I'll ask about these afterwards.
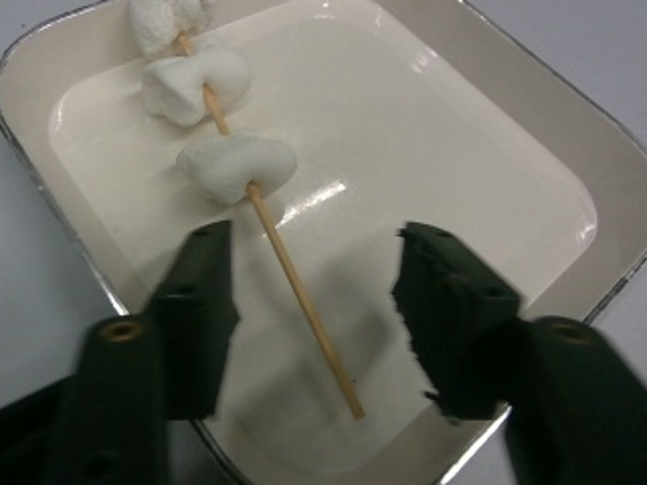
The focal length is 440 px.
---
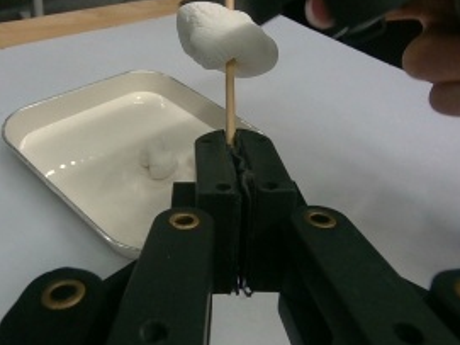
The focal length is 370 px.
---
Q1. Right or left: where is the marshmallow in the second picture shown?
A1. left

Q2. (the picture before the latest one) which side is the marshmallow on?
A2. left

